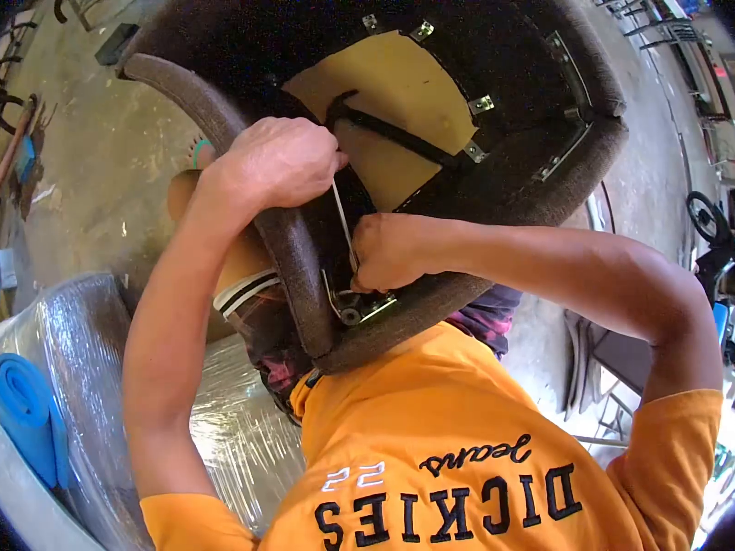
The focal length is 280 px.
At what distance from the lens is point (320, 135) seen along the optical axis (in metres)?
0.214

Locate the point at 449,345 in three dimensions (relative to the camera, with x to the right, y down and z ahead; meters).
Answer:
(0.099, 0.084, 0.325)

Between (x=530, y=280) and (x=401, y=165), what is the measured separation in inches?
17.72

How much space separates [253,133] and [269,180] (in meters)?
0.057

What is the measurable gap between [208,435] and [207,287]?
0.461 meters

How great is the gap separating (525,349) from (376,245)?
114.8 centimetres

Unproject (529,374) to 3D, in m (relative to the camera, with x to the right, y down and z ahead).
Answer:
(0.778, 0.479, 1.131)

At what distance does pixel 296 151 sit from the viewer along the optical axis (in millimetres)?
191

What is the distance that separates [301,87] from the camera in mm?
509

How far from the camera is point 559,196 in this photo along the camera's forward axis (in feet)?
0.667

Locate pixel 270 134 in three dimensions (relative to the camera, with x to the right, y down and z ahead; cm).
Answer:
(-7.5, -10.9, 19.1)

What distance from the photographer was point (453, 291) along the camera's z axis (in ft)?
0.826

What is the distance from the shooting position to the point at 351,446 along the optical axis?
0.766ft

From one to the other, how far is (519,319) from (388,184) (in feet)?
2.768

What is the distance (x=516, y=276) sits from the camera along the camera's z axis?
0.595 feet

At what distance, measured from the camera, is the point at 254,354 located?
0.391 m

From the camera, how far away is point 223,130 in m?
0.212
